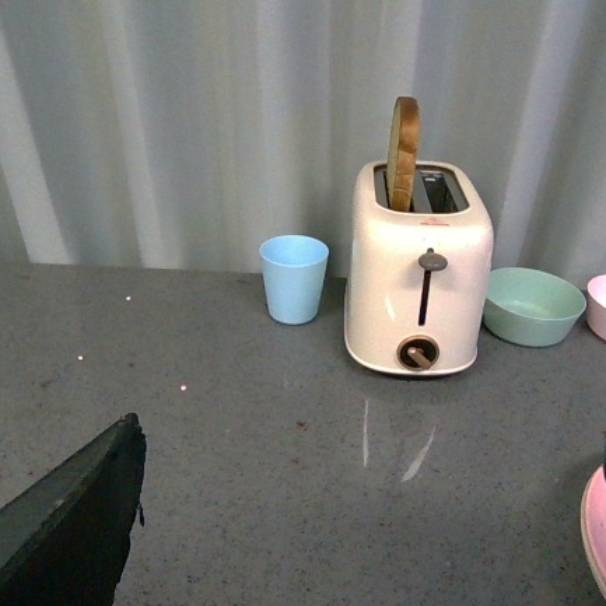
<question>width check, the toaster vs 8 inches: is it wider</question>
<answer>No</answer>
